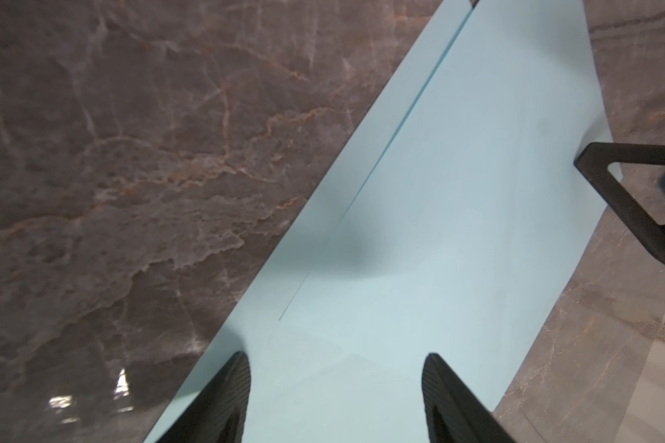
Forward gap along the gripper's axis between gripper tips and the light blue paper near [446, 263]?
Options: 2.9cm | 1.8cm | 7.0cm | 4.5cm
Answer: 4.5cm
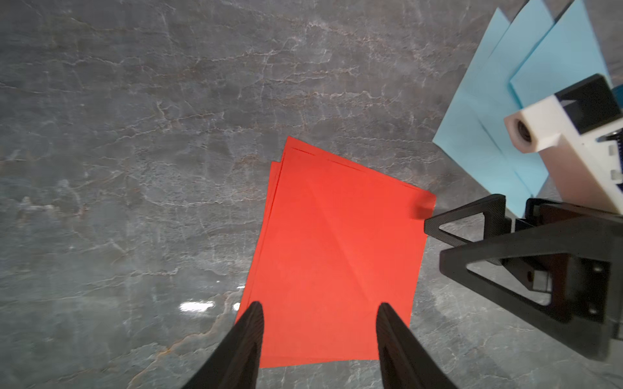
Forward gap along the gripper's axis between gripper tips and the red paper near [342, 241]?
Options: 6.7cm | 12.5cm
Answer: 12.5cm
